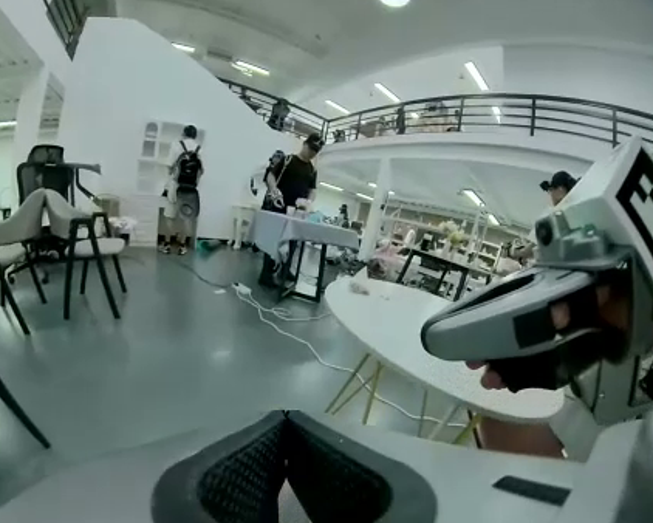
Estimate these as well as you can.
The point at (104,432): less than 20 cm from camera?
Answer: nope
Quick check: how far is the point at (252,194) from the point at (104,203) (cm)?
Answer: about 267.7 cm
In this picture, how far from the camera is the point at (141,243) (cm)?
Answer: about 284.7 cm
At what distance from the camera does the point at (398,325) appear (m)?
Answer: about 0.390 m
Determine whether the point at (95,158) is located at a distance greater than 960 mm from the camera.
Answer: yep
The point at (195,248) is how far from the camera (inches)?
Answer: about 135.1 in
